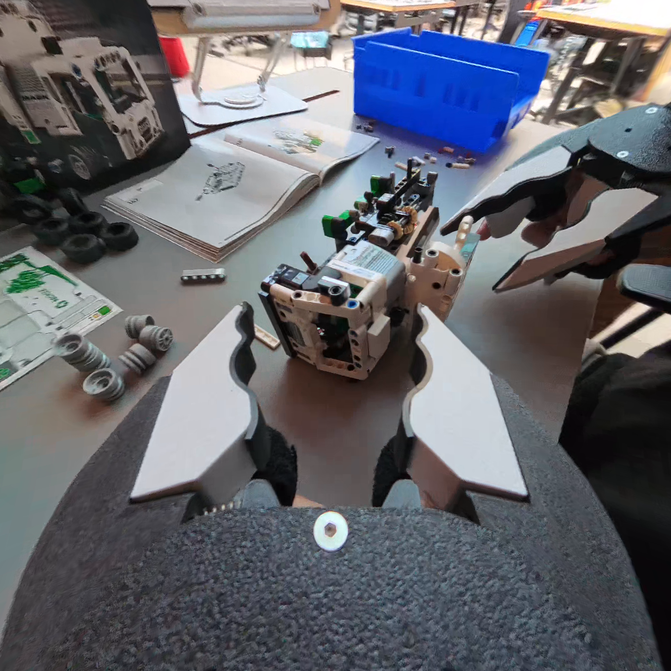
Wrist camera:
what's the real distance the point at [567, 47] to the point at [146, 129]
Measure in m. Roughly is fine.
3.6

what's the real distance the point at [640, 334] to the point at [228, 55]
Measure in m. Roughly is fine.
5.4

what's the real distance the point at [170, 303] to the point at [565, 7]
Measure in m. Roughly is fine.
3.6

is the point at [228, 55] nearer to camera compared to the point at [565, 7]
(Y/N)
N

